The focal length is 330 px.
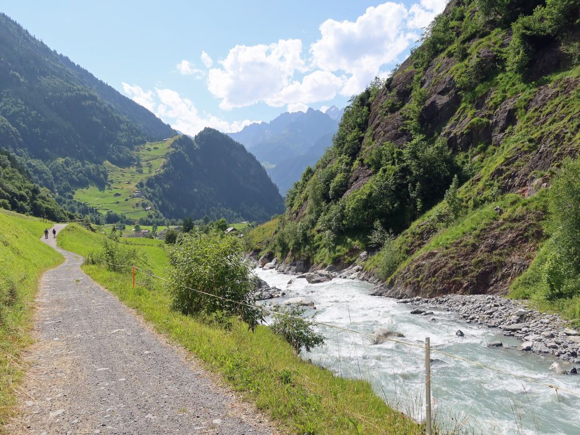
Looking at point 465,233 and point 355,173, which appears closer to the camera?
point 465,233

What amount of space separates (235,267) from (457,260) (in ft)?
83.8

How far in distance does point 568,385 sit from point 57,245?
65.1 m

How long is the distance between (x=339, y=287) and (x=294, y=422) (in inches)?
1458

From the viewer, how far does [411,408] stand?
37.8ft

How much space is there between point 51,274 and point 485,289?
3786 cm

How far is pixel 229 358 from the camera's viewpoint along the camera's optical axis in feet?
32.6

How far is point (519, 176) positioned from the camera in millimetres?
35062

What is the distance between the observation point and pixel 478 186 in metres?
40.1

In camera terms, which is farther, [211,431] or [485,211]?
[485,211]

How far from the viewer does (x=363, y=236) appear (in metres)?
55.8

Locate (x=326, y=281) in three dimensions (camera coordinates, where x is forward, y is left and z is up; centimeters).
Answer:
(4894, -539, -938)

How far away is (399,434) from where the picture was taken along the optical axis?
22.4 ft

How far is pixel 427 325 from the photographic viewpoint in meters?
24.3

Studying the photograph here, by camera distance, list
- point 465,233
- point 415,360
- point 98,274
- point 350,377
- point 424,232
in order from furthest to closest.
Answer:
1. point 424,232
2. point 465,233
3. point 98,274
4. point 415,360
5. point 350,377

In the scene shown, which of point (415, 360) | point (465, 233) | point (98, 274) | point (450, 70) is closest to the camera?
point (415, 360)

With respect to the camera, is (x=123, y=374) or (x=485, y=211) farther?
(x=485, y=211)

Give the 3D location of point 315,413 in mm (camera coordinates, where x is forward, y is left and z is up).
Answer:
(7219, -545, -4240)

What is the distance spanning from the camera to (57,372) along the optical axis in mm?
9070

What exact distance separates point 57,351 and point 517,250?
3289 centimetres

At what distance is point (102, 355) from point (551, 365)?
19.5m

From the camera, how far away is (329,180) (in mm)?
77062

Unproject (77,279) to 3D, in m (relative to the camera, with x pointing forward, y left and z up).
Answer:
(25.84, 16.43, -4.78)
